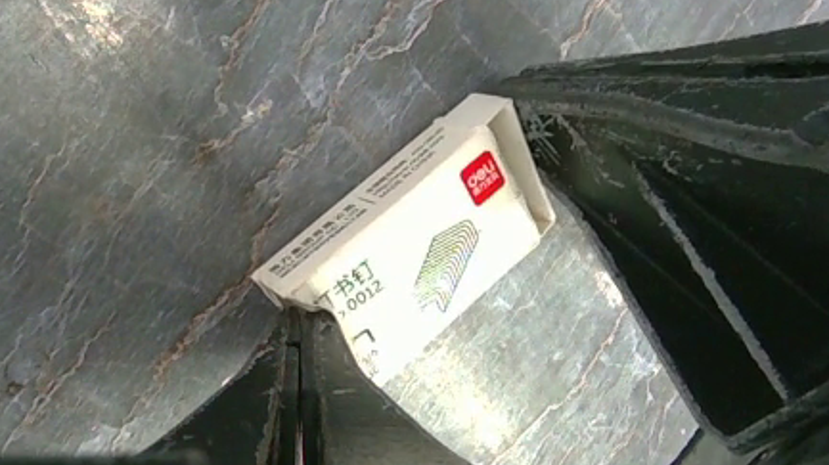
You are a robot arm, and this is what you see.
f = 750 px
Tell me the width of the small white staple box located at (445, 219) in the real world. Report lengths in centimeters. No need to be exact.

It measures about 3 cm.

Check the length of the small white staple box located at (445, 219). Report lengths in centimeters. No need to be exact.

That's around 5 cm.

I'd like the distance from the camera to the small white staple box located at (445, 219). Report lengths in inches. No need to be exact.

6 in, roughly.

